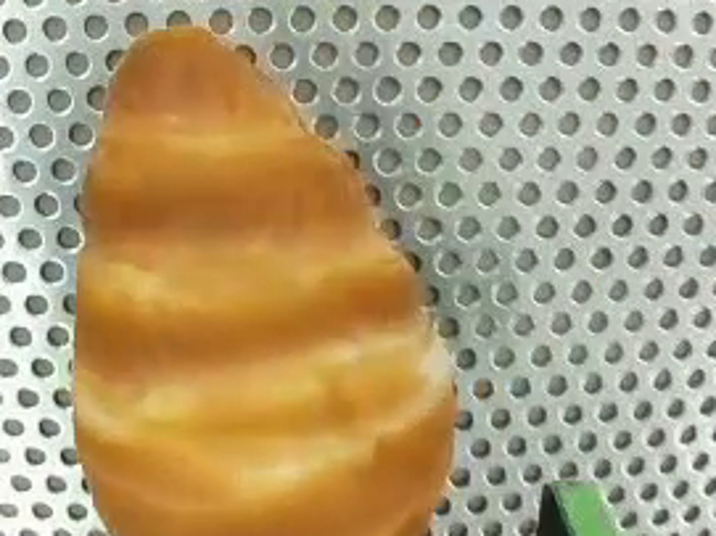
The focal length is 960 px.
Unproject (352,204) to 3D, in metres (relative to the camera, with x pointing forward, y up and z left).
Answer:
(0.163, 0.011, 0.001)

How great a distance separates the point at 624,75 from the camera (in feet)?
0.609

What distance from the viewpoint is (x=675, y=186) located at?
195mm

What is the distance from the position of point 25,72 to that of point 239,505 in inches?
3.65

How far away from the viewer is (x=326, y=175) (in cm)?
16.0

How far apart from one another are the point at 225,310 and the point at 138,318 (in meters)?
0.015

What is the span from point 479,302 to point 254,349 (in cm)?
6.3

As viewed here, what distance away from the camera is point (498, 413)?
0.676ft

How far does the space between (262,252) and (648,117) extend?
9.0cm

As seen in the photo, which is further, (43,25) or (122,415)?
(43,25)

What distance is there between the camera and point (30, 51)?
17.5 centimetres

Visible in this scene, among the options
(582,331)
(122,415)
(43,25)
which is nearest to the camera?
(122,415)

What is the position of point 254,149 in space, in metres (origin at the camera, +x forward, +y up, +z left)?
(0.154, 0.019, 0.017)

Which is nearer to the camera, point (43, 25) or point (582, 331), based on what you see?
point (43, 25)

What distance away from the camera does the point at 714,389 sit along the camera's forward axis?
0.677 ft

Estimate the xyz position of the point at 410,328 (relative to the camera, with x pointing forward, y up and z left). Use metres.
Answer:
(0.165, -0.011, -0.009)

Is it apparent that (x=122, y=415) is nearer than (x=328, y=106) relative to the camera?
Yes

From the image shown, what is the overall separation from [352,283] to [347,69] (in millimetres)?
48

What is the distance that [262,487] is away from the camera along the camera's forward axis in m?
0.150

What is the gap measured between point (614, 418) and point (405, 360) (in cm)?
6.9

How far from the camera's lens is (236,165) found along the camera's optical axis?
0.152m

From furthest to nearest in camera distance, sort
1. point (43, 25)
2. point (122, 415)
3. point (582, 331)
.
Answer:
1. point (582, 331)
2. point (43, 25)
3. point (122, 415)

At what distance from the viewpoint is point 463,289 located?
198 millimetres
